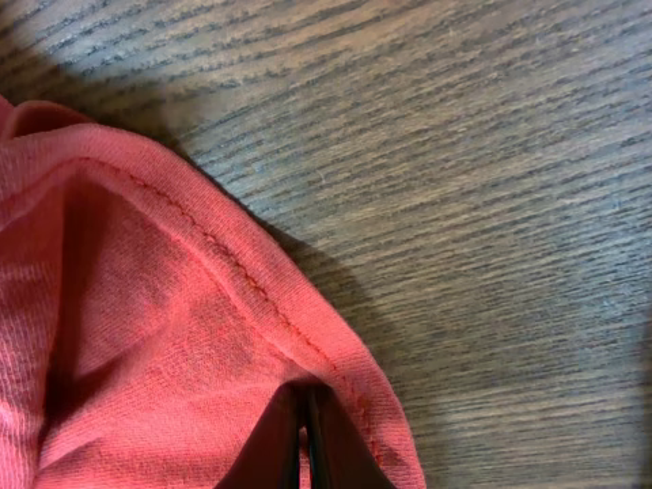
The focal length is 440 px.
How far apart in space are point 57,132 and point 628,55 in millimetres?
97

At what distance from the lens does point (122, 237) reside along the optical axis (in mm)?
88

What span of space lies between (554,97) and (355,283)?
0.046 metres

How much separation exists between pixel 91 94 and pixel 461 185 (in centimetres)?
7.1

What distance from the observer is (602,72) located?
6.8 centimetres

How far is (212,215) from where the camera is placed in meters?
0.084

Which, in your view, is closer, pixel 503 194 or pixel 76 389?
pixel 503 194

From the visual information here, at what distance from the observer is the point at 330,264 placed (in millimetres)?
86

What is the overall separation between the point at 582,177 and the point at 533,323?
2.8cm

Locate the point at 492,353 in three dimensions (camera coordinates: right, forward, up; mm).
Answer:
(32, 87, -21)

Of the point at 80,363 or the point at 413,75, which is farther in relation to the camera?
the point at 80,363

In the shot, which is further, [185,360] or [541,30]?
[185,360]

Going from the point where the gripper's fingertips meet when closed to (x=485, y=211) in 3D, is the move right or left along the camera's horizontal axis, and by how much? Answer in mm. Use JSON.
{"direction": "right", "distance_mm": 31}

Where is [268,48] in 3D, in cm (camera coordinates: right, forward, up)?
(-1.0, 7.5, 3.4)

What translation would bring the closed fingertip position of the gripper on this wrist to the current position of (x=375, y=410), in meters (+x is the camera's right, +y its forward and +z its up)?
(0.013, -0.003, 0.000)

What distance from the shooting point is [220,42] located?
0.076 metres

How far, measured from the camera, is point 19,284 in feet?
0.292

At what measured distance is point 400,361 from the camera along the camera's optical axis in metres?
0.091

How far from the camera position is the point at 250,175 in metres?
0.083

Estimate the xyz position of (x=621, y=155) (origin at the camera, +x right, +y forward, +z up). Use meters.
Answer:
(0.048, 0.072, 0.014)

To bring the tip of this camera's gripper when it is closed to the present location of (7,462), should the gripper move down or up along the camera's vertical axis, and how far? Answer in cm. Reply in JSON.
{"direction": "down", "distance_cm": 2.1}

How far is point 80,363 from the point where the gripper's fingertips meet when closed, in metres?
0.055

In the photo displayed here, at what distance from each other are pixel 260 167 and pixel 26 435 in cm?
8.9

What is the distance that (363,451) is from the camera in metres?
0.065

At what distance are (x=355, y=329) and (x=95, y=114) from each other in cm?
6.6
